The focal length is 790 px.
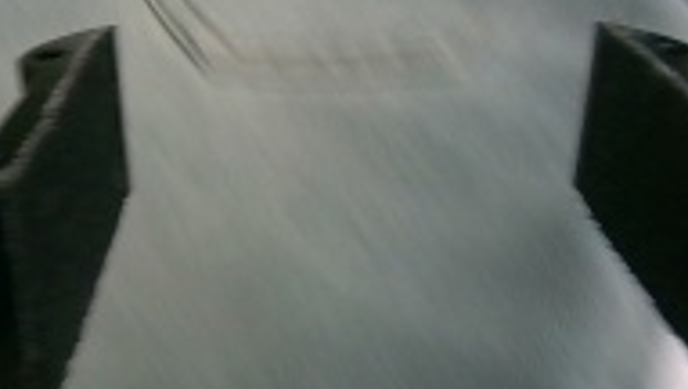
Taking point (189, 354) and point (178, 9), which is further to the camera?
point (178, 9)

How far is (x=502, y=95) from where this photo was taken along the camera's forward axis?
0.551 feet

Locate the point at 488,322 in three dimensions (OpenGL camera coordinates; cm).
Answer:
(2.6, -2.3, -14.8)

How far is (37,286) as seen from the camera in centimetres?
8.0

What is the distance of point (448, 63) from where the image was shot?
0.17 m

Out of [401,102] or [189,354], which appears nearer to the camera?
[189,354]

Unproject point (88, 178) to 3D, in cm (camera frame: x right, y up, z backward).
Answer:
(-3.2, 0.2, -9.6)

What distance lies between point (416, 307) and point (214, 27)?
81 mm

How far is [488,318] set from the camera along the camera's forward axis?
0.15m

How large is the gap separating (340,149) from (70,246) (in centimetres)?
8.3

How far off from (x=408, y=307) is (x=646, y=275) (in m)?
0.06

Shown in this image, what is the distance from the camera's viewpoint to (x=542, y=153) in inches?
6.41

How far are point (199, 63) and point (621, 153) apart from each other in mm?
106

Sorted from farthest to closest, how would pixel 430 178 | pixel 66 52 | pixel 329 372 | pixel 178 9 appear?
pixel 178 9 → pixel 430 178 → pixel 329 372 → pixel 66 52

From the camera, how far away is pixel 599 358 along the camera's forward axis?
0.501 feet

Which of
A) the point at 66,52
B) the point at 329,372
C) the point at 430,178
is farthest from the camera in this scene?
the point at 430,178

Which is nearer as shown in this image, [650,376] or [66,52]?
[66,52]

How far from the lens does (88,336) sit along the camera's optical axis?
0.473ft

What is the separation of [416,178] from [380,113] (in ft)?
0.06

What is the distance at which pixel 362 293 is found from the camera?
0.15 metres

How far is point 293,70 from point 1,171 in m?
0.10

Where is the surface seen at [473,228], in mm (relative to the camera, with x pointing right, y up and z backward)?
(25, -6, -156)

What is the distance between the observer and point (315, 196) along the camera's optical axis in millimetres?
160
